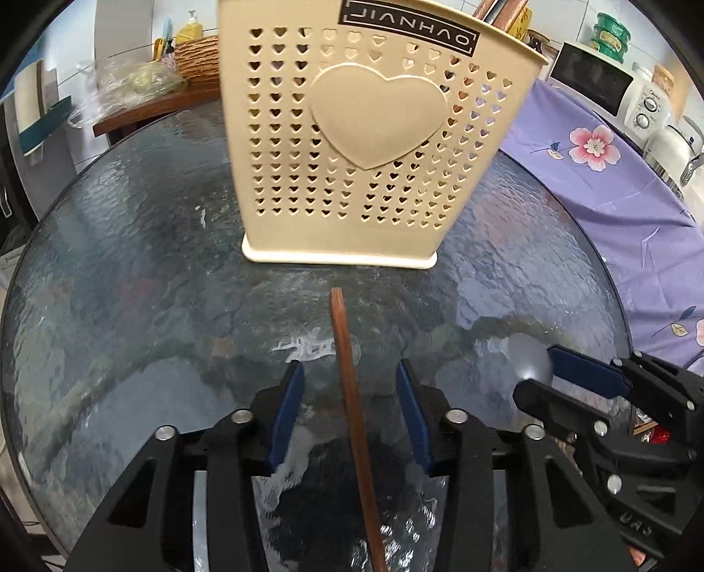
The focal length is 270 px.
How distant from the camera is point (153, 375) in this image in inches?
4.47

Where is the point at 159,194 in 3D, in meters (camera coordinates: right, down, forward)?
(-0.181, -0.096, 0.194)

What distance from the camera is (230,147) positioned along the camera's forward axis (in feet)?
0.331

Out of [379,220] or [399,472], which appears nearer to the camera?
[399,472]

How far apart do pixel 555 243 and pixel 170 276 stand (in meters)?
0.387

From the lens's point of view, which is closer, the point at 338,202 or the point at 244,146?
the point at 244,146

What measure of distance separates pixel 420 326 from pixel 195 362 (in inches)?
5.15

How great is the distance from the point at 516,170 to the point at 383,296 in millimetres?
398

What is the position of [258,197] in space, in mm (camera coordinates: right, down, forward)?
(-48, -51, 127)

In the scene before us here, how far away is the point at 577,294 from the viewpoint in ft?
0.701

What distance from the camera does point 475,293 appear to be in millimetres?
183

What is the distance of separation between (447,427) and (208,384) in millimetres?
113

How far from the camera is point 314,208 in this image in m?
0.138

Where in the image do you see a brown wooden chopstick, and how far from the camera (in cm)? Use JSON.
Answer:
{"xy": [347, 373], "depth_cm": 13.5}

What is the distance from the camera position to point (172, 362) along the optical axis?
0.120 meters

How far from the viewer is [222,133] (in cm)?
27.8

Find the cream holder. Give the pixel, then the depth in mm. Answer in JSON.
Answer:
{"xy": [352, 144], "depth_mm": 105}

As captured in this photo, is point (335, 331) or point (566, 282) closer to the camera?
point (335, 331)

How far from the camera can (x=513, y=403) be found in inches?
5.44
